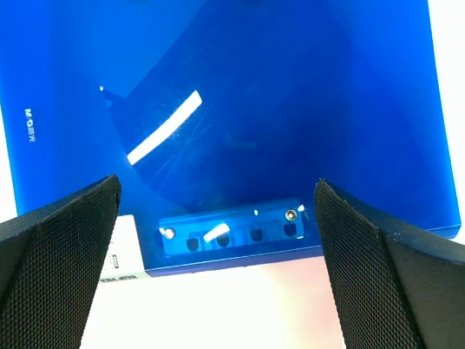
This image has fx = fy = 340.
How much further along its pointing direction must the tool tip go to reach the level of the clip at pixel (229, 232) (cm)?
Estimated 2.3 centimeters.
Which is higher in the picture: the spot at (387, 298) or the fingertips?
The fingertips are higher in the picture.
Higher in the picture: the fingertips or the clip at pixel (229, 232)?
The fingertips are higher in the picture.
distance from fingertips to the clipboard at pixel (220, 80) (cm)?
10.7 centimeters, roughly.
